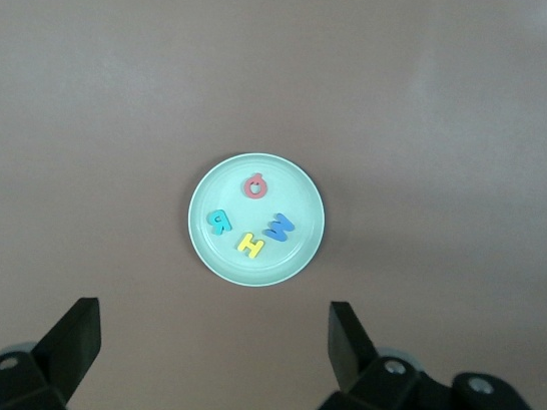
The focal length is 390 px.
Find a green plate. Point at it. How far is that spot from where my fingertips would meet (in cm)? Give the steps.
Where the fingertips would meet: pixel (215, 320), depth ≈ 16.4 cm
Green plate: pixel (216, 248), depth ≈ 58.9 cm
Ahead = object depth - fingertip depth = 58.9 - 16.4 = 42.5 cm
Right of the fingertips ≈ -2.4 cm
Down from the fingertips ≈ 5.0 cm
Distance = sqrt(ahead^2 + right^2 + down^2) = sqrt(42.5^2 + (-2.4)^2 + 5.0^2) = 42.9 cm
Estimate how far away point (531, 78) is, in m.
0.57
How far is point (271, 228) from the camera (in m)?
0.58
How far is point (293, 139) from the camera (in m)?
0.58
